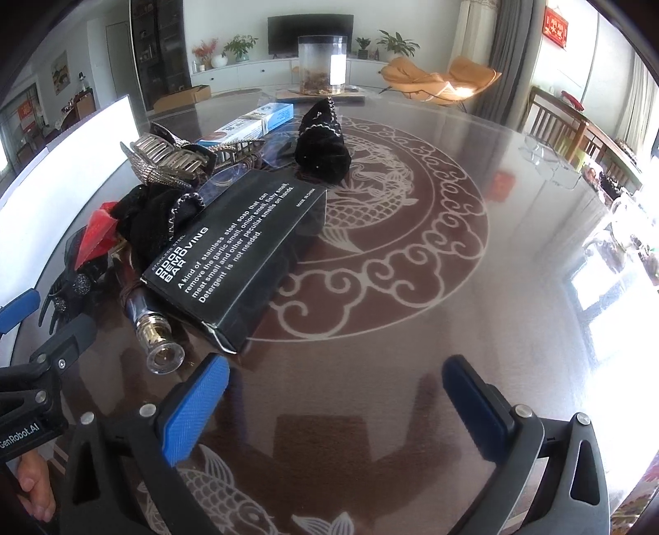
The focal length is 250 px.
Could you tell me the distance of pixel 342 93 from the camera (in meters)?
0.364

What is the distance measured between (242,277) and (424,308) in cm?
10.0

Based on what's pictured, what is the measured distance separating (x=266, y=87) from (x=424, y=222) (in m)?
2.882

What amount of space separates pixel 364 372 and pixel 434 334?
45 mm

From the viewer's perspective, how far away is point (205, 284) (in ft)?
0.335

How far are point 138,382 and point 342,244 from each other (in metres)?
0.155

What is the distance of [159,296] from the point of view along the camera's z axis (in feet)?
0.331

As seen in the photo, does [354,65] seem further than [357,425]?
Yes

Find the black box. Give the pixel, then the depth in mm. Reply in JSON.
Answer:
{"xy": [239, 255], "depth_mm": 112}

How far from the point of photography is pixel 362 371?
119mm

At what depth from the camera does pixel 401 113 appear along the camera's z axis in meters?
0.347

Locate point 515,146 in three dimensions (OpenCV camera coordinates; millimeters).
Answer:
(358, -268, 347)

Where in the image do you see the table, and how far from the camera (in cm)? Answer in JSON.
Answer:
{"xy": [474, 288], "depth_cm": 15.0}

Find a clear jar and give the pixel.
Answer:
(323, 64)

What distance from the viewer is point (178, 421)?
6.2 cm

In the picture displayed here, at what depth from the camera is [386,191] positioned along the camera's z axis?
0.663 feet

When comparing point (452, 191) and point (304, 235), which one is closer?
point (304, 235)

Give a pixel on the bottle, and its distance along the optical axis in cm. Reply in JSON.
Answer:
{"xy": [161, 338], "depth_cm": 10.0}

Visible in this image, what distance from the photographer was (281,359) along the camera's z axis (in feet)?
0.395

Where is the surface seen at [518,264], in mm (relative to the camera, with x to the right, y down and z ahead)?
(149, -14, 165)

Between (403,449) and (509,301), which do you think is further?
(509,301)
